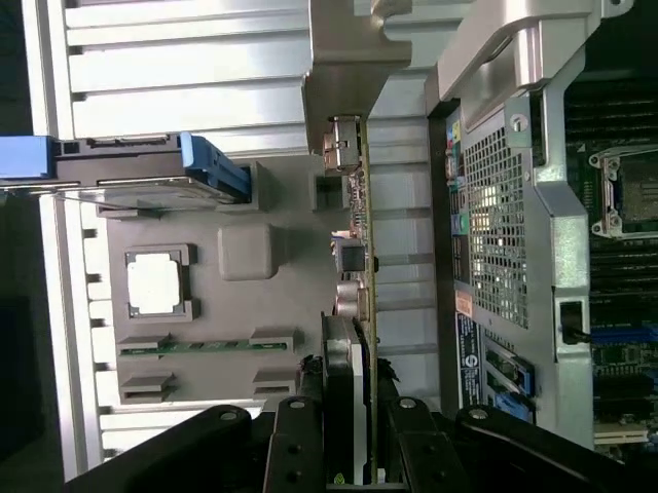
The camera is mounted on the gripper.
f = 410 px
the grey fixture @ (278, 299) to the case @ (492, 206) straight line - 0.190 m
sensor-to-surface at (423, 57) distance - 0.344 m
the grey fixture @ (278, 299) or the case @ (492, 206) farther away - the grey fixture
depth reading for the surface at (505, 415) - 0.101 m
